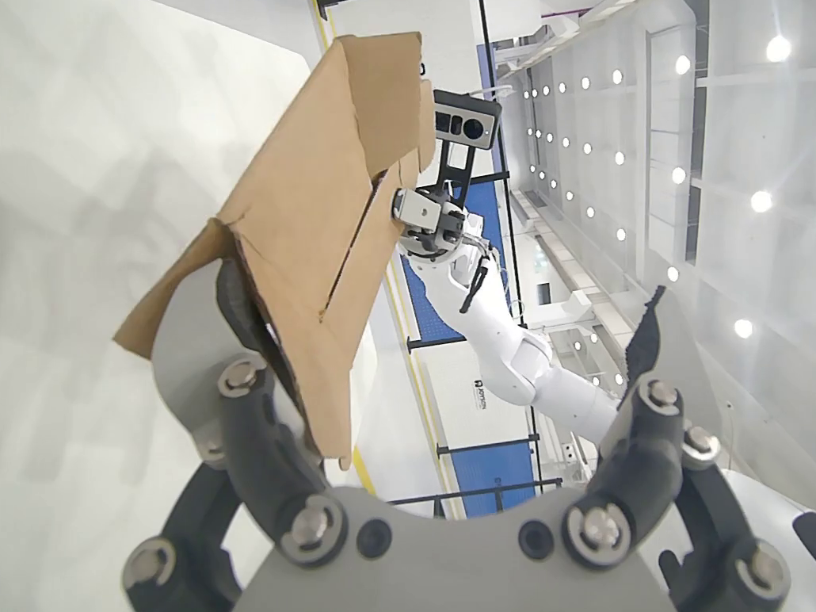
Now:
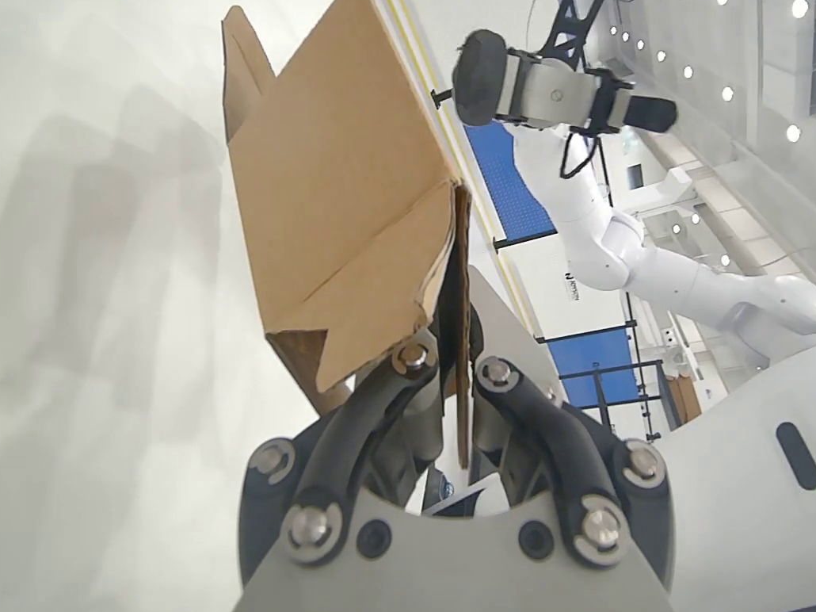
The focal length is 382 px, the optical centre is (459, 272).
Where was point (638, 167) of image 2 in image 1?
[546, 285]
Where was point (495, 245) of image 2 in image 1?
[409, 345]
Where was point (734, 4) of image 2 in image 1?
[628, 165]
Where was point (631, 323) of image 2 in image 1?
[534, 436]
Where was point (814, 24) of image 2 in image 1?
[689, 190]
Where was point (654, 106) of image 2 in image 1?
moved
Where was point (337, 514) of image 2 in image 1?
on the gripper
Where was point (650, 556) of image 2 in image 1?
on the gripper
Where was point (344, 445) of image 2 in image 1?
on the gripper
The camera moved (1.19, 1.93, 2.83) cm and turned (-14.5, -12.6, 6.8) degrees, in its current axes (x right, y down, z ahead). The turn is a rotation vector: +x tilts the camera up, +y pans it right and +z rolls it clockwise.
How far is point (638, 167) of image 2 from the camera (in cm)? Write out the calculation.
Match in image 1: (546, 285)
Lens distortion: small
With the camera's turn undone = (546, 285) rotated by (14.5, 12.6, -6.8) degrees = (640, 167)
Shift in x = 640 - 638 = 2 px, too small to triangulate
Depth ≈ 606.1 cm
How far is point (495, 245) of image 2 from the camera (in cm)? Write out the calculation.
Match in image 1: (409, 345)
Lens distortion: small
With the camera's turn undone = (409, 345) rotated by (14.5, 12.6, -6.8) degrees = (497, 248)
Shift in y = 248 - 245 = 3 px, too small to triangulate
Depth ≈ 354.8 cm
